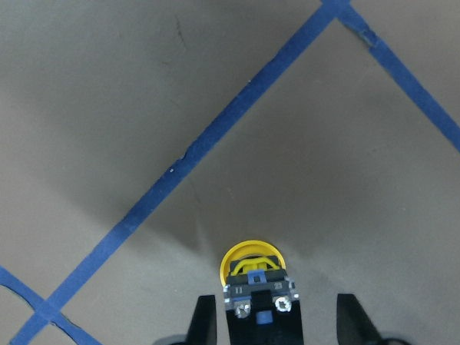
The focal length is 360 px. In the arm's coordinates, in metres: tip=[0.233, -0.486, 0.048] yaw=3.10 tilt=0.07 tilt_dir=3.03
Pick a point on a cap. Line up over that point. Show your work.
Cap: pixel (250, 257)
Spot straight below the gripper: (275, 313)
Error right in the picture ≈ -0.009 m
Error up in the picture ≈ 0.016 m
Picture right, in the arm's axes = (cos(yaw), sin(yaw)) = (cos(3.10), sin(3.10)) = (-0.999, 0.042)
Picture up, in the arm's axes = (-sin(yaw), cos(yaw)) = (-0.042, -0.999)
Move = error right * picture right + error up * picture up = -0.009 * (-0.999, 0.042) + 0.016 * (-0.042, -0.999) = (0.008, -0.016) m
New position = tip + move = (0.233, -0.486) + (0.008, -0.016) = (0.241, -0.502) m
Distance to move = sqrt(0.008^2 + (-0.016)^2) = 0.018 m
Lined up before moving (within 0.02 m)? 0.018 < 0.02, so yes
